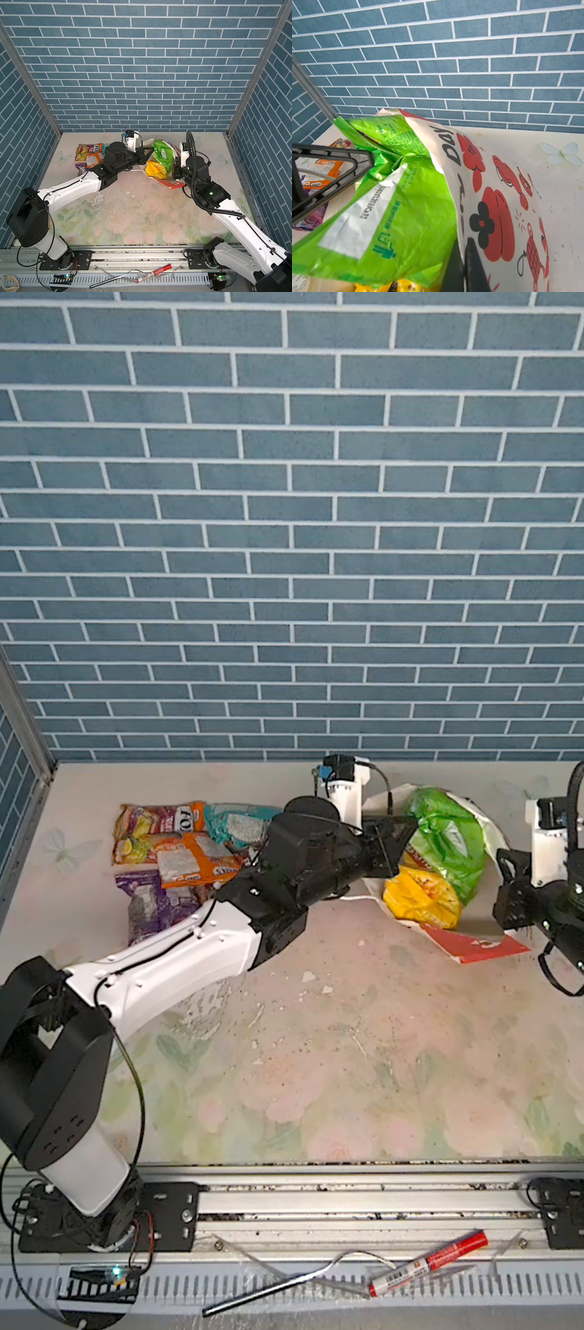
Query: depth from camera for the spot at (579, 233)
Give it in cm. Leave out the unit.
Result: 29.0
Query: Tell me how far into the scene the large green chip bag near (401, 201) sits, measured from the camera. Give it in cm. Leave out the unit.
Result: 10.3
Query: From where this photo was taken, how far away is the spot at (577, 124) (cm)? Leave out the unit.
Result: 45.9
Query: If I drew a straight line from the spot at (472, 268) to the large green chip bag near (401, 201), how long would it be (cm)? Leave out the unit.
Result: 5.3
